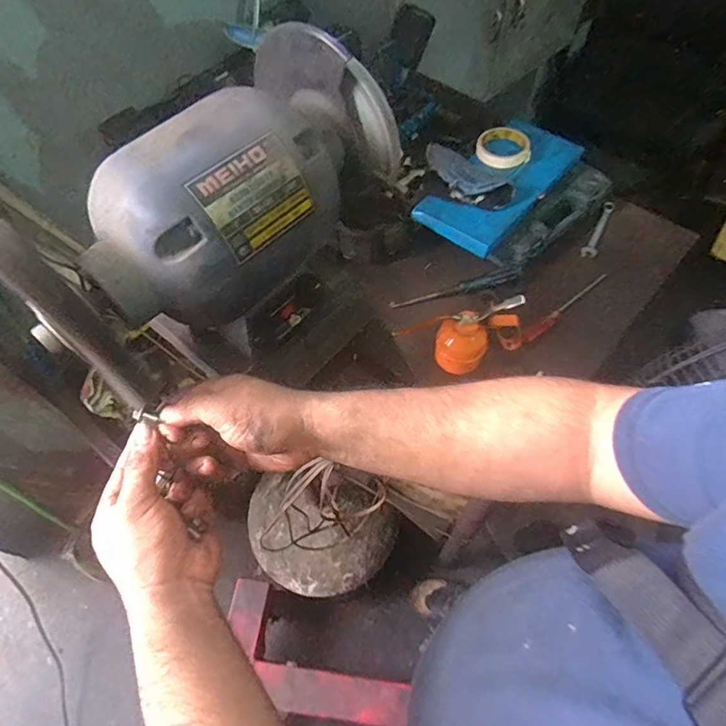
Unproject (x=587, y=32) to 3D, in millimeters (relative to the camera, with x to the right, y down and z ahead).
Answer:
(776, -1142, 1689)

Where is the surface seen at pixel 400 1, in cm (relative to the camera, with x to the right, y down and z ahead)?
(8.7, -84.3, 113.8)

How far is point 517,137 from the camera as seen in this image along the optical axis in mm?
921

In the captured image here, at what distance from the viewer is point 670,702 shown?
21.9 cm

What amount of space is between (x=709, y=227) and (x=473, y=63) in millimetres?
1136

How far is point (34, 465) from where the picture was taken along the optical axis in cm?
122.3

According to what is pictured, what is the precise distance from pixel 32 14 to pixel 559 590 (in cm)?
122.2

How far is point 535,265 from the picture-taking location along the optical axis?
33.53 inches

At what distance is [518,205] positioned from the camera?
0.835 metres

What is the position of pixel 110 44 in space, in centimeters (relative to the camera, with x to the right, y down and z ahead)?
(-52.1, -65.8, 100.6)

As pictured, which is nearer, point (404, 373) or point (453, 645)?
point (453, 645)

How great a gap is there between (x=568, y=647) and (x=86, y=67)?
125.7cm

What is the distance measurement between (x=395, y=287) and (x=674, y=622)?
0.671m

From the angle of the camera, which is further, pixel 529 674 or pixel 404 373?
pixel 404 373

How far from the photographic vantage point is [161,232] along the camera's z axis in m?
0.313

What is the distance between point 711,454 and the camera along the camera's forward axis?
267mm

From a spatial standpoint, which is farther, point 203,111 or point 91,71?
point 91,71

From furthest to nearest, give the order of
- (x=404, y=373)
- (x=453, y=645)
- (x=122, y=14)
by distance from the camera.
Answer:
(x=122, y=14)
(x=404, y=373)
(x=453, y=645)

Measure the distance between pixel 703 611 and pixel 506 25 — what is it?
1.639 meters

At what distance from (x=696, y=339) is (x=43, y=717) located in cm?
181.1

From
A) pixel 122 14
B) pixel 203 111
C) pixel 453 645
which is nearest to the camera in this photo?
pixel 203 111

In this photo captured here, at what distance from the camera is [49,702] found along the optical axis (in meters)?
1.343

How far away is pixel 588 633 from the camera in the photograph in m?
0.281
